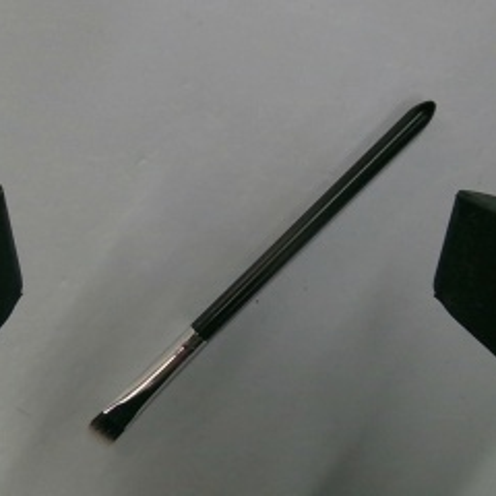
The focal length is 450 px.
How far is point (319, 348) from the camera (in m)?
0.143
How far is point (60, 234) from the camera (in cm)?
14.5
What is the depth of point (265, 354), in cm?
14.4
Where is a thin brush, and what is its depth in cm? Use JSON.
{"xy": [282, 253], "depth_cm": 14.2}
